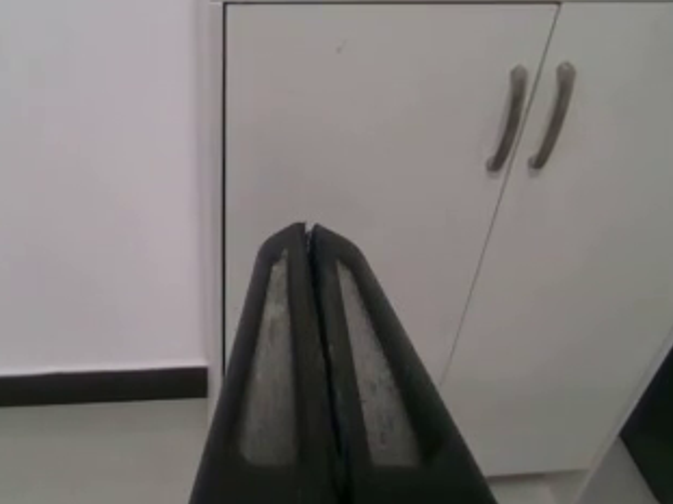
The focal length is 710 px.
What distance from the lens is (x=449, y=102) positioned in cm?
65.8

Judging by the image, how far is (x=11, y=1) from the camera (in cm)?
82.1

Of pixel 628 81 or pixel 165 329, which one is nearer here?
pixel 628 81

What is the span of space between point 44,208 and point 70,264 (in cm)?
11.2

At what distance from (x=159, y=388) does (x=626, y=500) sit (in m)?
0.844

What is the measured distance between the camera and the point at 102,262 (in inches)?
42.58

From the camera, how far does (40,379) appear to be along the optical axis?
1199 mm

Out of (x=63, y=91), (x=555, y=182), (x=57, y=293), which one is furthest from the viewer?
(x=57, y=293)

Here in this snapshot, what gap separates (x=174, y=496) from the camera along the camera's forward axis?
45.26 inches

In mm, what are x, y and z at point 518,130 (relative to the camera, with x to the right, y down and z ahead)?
(168, -114, 696)

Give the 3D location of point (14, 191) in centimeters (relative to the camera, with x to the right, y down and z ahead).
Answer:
(-46.7, -8.9, 97.3)

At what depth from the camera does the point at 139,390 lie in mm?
1256

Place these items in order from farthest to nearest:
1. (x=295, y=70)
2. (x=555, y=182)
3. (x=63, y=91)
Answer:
(x=63, y=91)
(x=555, y=182)
(x=295, y=70)

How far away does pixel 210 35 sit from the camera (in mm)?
558

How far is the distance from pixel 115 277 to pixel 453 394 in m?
0.552

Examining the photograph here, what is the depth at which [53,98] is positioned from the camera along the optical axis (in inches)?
35.51

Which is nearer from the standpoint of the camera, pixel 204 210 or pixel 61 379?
pixel 204 210

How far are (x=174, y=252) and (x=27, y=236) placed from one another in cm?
22.5

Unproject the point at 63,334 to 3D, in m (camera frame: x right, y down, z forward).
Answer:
(-0.471, 0.140, 1.163)

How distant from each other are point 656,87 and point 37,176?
2.525ft

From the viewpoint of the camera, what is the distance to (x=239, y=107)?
0.604 m

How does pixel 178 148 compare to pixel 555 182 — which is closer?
pixel 555 182

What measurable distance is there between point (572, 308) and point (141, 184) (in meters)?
0.601
